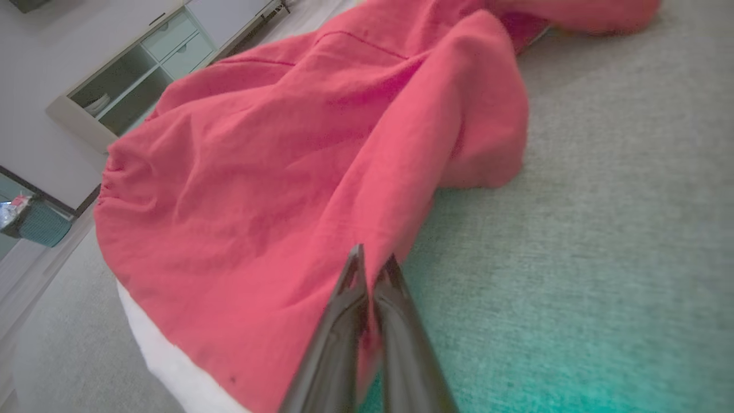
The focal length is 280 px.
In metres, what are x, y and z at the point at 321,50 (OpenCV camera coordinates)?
(-0.021, -0.082, 0.127)

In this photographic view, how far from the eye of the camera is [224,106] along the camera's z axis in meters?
0.14

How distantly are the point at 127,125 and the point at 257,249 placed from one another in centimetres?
218.3

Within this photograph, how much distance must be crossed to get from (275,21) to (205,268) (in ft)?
10.69

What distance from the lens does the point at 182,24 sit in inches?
71.31

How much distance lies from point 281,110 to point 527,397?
0.14 m

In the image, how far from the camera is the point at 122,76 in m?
1.62

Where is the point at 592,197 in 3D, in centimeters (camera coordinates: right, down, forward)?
(7.6, -1.1, 9.4)

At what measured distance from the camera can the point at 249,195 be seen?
5.51 inches

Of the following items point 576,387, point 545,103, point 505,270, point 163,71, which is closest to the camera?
point 576,387

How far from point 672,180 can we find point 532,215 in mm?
42

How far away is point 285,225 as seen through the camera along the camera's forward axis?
137mm

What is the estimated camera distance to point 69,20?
1518 millimetres

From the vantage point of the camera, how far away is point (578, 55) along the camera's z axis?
0.13 metres

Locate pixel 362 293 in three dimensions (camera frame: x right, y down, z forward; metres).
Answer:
(-0.001, 0.018, 0.077)

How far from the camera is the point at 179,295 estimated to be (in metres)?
0.14

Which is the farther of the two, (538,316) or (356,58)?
(356,58)

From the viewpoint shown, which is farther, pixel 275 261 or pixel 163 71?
pixel 163 71

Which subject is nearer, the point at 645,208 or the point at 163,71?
the point at 645,208

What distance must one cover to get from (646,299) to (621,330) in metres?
0.01

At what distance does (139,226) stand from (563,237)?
0.697 feet

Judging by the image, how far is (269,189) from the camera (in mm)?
138

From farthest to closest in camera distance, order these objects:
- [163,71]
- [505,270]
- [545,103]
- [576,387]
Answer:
[163,71] → [545,103] → [505,270] → [576,387]
